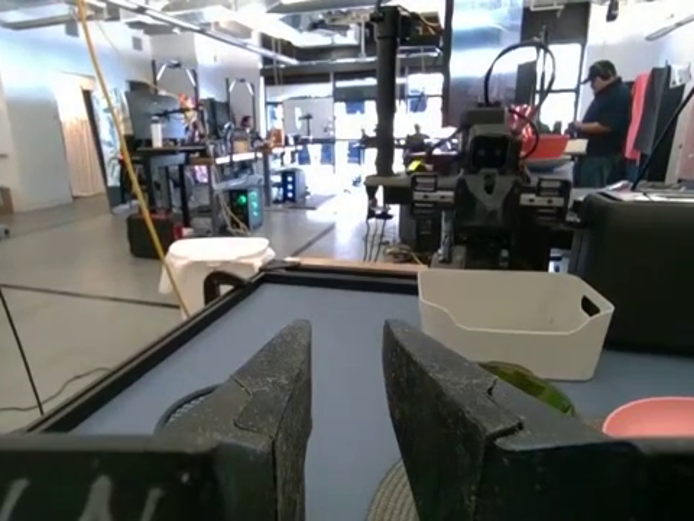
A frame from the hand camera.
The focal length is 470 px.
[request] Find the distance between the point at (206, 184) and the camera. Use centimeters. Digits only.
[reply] 478.0
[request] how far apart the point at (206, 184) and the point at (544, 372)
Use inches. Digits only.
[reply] 184.2
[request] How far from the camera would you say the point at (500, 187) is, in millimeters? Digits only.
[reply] 564
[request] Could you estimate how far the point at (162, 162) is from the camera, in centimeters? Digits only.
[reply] 415.2
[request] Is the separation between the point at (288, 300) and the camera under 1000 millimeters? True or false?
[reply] True.
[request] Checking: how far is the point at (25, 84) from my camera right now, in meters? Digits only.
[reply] 5.146
